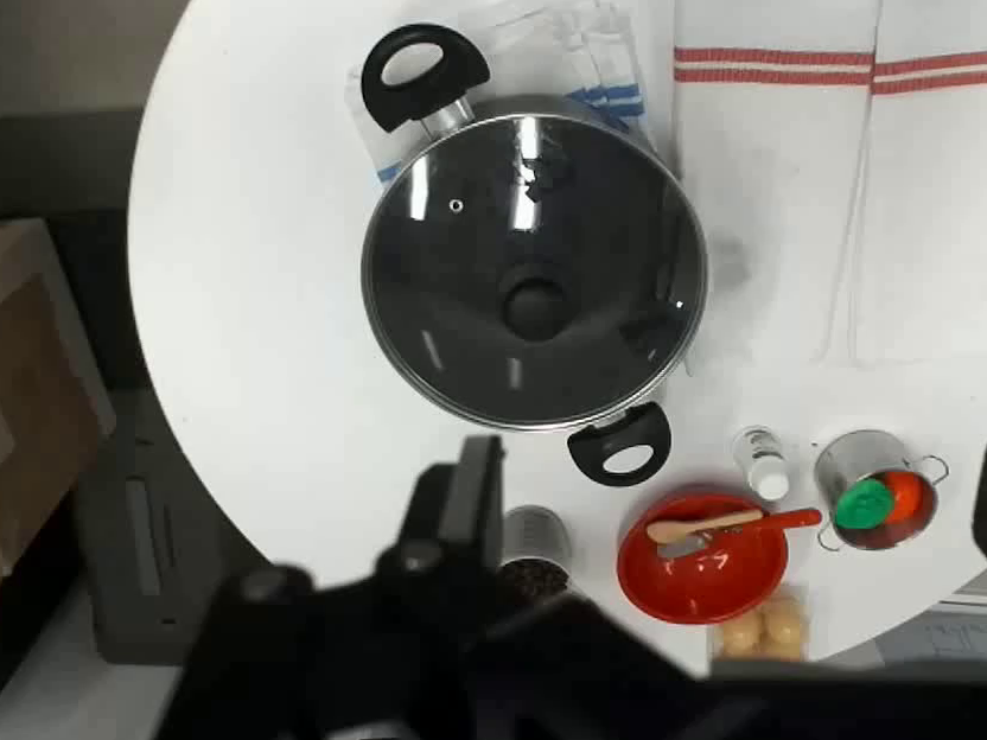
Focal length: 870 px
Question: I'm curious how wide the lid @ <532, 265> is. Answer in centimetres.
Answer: Approximately 24.2 centimetres.

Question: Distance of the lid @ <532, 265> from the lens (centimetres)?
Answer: Approximately 59.8 centimetres.

